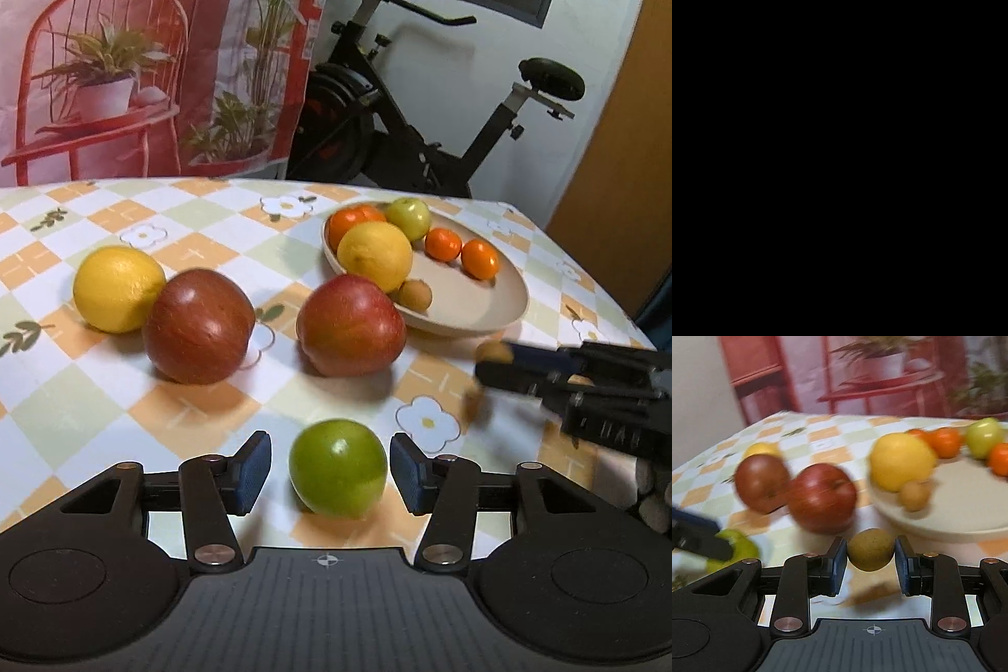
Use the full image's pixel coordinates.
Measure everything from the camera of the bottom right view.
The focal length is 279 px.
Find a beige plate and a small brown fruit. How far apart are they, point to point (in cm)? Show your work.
Beige plate: at (958, 534), depth ~ 18.0 cm
Small brown fruit: at (871, 549), depth ~ 13.3 cm
Offset in the image plane ~ 6.0 cm
Depth offset = 18.0 - 13.3 = 4.7 cm
Distance = sqrt(offset in the image plane**2 + depth offset**2) = sqrt(6.0**2 + 4.7**2) = 7.6 cm
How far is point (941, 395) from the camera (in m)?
1.00
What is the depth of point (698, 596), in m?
0.06
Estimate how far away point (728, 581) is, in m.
0.08
